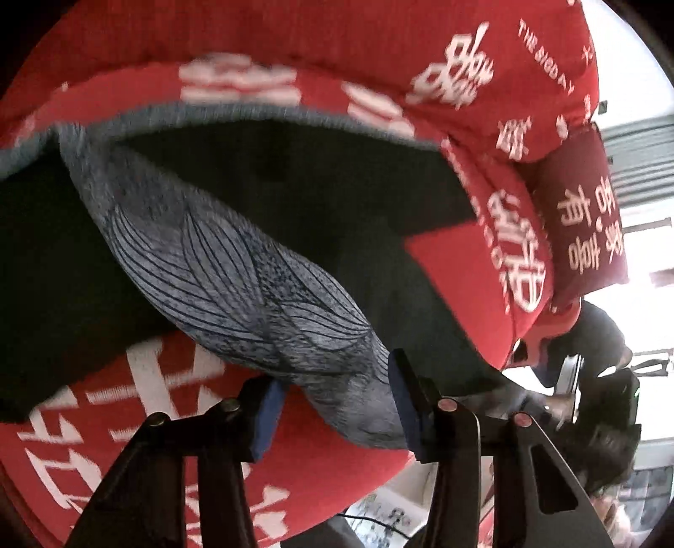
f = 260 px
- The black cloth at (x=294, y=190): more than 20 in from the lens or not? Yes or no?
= no
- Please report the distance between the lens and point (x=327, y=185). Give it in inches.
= 8.0
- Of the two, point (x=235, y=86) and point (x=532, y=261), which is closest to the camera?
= point (x=235, y=86)
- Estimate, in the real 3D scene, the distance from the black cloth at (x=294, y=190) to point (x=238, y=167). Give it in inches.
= 1.8
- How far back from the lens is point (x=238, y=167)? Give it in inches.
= 6.4
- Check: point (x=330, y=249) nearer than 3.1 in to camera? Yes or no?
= no
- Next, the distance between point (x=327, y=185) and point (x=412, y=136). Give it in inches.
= 8.6
